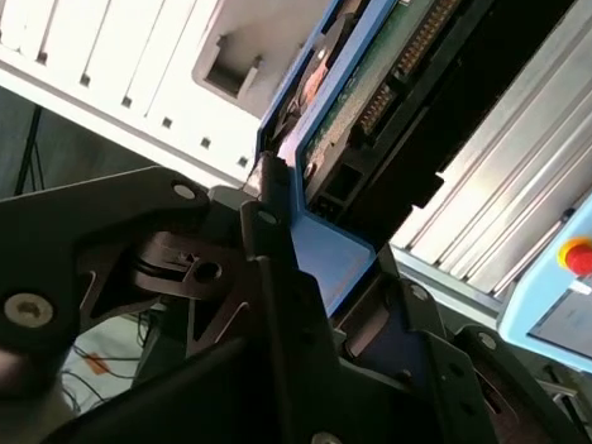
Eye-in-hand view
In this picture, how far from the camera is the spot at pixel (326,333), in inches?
3.4
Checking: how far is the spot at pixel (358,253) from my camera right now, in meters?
0.133
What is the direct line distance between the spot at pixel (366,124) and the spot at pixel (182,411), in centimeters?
8.4
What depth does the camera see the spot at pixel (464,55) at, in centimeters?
11.5
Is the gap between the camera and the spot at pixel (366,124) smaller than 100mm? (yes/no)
no
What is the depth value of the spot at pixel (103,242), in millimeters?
87
